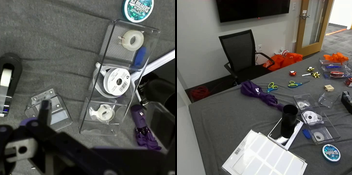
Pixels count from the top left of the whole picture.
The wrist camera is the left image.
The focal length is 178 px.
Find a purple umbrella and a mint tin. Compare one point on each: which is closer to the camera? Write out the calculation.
Purple umbrella: pixel (145, 131), depth ~ 61.9 cm
Mint tin: pixel (137, 10), depth ~ 45.6 cm
Comparison: 45.6 < 61.9
Closer: mint tin
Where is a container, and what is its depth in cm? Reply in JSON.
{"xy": [125, 64], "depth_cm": 53.7}
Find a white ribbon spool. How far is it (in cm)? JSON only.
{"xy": [117, 81], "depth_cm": 53.3}
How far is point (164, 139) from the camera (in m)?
0.132
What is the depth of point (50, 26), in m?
0.454
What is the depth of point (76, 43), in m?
0.486
